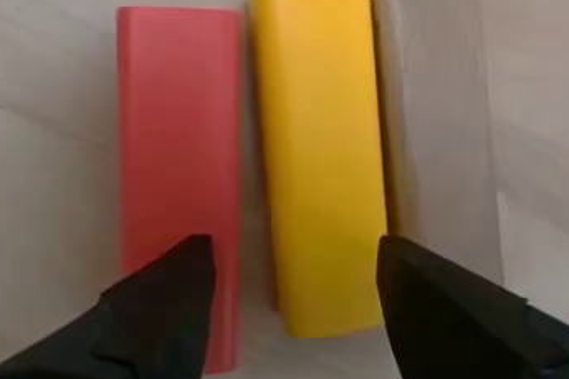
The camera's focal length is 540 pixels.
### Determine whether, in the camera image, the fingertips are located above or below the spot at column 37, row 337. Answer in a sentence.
In the camera image, the fingertips are above the spot at column 37, row 337.

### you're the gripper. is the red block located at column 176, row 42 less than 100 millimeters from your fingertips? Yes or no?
Yes.

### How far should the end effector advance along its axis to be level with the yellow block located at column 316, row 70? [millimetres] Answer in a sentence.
The yellow block located at column 316, row 70 is 11 millimeters ahead.

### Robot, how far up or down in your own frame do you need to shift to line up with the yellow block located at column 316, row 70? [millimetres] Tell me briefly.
Target offset 35 millimeters up.

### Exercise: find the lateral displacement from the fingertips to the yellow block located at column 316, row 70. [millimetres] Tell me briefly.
3 millimeters to the right, approximately.

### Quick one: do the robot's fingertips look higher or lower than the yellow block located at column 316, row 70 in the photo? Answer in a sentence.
The robot's fingertips are lower in the photo.

